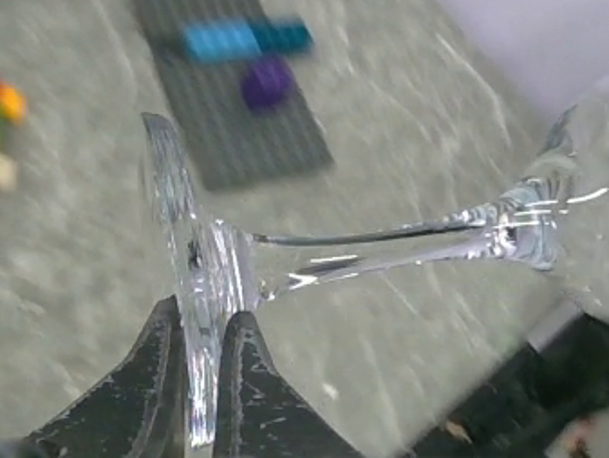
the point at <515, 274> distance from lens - 71.6 centimeters
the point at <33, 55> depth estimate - 61.4 centimeters
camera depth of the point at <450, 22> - 85.3 centimeters
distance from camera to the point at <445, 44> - 83.2 centimeters
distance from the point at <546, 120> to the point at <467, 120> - 11.5 centimeters
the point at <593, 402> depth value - 59.0 centimeters
